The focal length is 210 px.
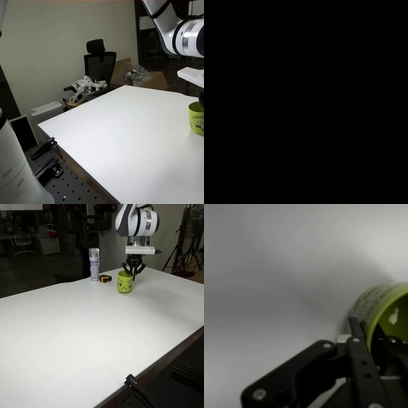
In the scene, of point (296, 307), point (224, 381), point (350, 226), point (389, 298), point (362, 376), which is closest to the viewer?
point (362, 376)

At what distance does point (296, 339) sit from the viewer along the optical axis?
0.842 ft

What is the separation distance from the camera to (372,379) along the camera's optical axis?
0.084m

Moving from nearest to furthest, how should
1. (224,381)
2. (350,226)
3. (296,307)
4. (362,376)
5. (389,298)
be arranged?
(362,376) → (389,298) → (350,226) → (296,307) → (224,381)

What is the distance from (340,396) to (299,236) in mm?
178

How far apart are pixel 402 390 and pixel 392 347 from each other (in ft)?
0.110

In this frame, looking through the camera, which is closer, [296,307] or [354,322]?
[354,322]

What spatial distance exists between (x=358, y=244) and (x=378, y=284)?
4.9 cm

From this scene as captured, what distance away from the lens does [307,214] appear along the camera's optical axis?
216 millimetres

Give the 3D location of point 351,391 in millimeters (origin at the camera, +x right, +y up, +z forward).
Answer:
(19, -36, 86)

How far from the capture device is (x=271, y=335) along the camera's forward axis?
25.6cm

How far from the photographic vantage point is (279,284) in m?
0.238

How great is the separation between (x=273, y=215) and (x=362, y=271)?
0.111 m

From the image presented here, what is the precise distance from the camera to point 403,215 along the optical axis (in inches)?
8.34

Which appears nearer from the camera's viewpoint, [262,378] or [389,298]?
[262,378]

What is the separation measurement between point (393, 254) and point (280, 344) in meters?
0.169

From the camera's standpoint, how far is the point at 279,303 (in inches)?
9.63

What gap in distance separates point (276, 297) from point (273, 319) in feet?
0.091

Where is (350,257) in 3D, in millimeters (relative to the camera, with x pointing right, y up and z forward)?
(49, 53, 227)

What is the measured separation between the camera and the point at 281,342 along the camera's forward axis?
10.18 inches

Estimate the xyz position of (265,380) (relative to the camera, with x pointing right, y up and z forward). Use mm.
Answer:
(-18, -33, 94)

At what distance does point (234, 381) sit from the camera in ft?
0.904
